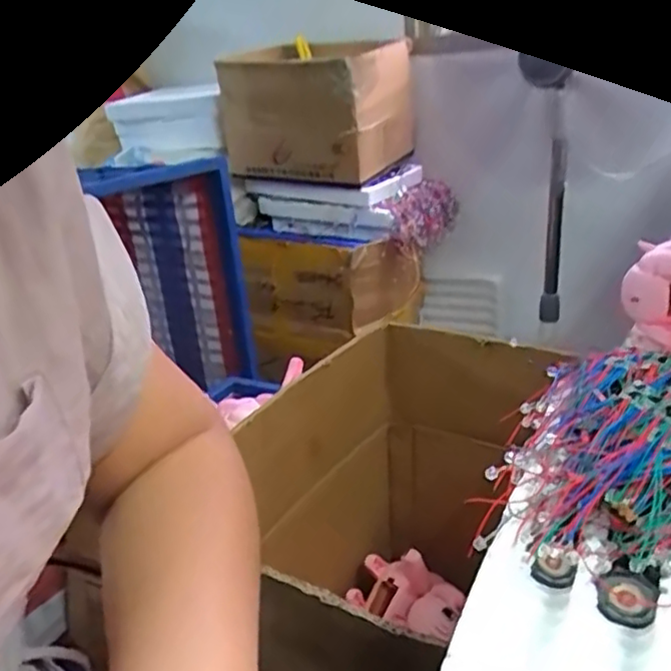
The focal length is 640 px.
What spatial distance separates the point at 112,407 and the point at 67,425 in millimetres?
46

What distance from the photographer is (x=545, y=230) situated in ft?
4.54

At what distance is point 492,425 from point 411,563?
0.22 m

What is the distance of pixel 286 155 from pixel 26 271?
129.9 cm

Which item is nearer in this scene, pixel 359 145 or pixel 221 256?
pixel 221 256

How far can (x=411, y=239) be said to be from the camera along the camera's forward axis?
142.3 centimetres

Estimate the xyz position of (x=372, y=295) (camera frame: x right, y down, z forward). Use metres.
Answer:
(0.081, -0.088, 1.436)

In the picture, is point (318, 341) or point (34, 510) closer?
point (34, 510)

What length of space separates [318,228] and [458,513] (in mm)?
833

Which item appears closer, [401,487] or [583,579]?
[583,579]

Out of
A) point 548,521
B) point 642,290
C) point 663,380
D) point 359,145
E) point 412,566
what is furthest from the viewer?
point 359,145

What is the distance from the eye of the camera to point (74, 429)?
227mm

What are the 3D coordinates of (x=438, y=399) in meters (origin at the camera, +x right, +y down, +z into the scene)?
(0.131, 0.081, 0.822)

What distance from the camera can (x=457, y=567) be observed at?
86.4 centimetres

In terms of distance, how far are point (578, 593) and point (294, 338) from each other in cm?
121.4

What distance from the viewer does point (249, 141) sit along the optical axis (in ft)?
4.83

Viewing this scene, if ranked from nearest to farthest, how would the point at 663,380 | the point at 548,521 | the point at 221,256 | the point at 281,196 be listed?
the point at 548,521 → the point at 663,380 → the point at 221,256 → the point at 281,196

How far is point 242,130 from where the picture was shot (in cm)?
147.4

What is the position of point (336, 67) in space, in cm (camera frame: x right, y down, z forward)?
(0.1, -55.4, 133.3)

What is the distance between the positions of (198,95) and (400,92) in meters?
0.53

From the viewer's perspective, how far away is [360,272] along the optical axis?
56.98 inches

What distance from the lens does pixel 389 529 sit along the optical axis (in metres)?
0.92

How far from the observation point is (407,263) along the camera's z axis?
1.41m
